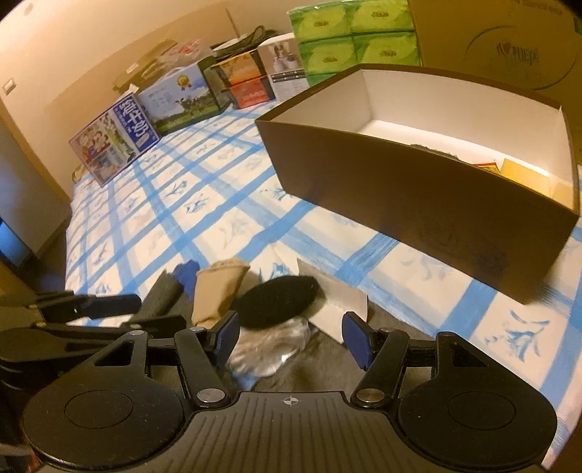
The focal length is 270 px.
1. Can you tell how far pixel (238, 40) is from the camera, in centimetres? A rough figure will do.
117
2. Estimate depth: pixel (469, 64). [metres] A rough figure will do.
0.30
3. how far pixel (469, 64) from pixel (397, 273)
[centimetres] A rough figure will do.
39
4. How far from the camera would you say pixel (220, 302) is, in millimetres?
254
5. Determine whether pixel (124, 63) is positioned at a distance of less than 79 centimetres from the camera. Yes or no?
No.
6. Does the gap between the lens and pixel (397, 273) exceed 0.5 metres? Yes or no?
No.
